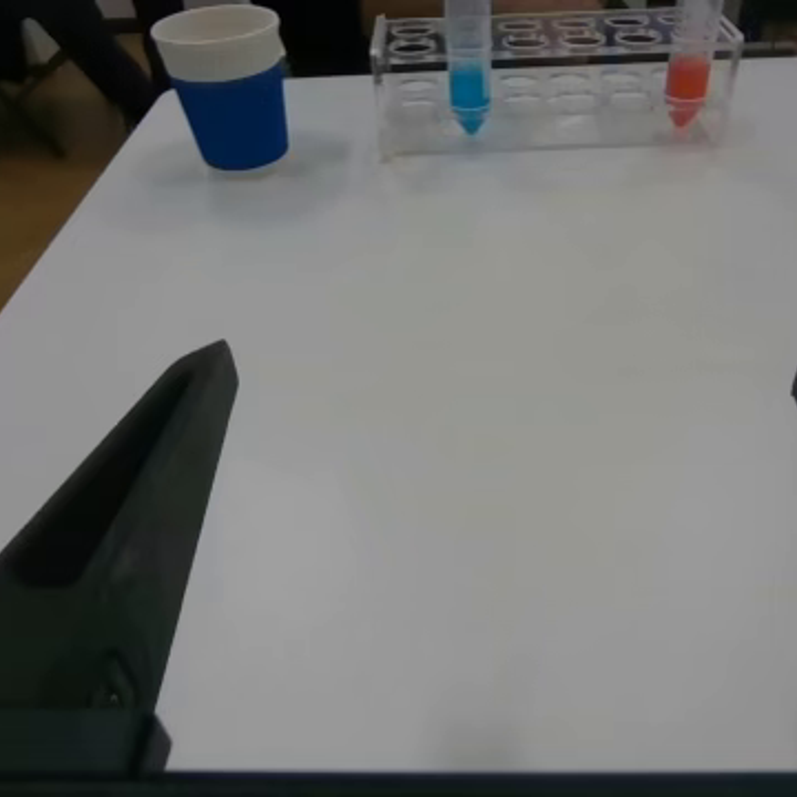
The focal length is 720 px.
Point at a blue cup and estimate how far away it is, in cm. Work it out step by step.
Pixel: (218, 65)
Opposite edges: (181, 95), (281, 80)
Size in pixels = sqrt((281 - 181)^2 + (95 - 80)^2) = 101 px
Real size ≈ 6.2 cm
Depth = focal length * real size / size in pixels = 720 * 6.2 / 101 = 44.2 cm
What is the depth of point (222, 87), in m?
0.427
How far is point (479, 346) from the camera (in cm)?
34.3
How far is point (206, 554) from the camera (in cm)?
26.0
